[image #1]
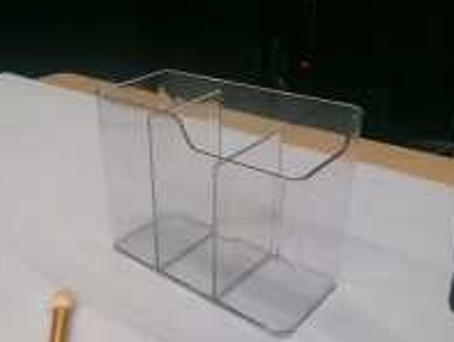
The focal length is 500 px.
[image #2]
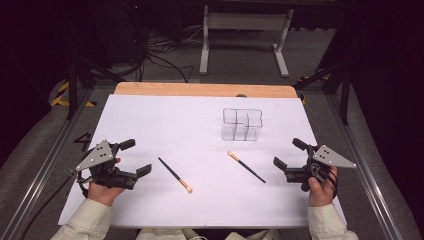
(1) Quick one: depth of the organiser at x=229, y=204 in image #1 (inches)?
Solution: 9.3
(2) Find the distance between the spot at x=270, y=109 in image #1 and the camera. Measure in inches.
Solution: 10.7
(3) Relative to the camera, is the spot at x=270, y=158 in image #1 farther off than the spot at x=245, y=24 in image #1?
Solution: No.
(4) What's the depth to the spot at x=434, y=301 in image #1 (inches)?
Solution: 11.0
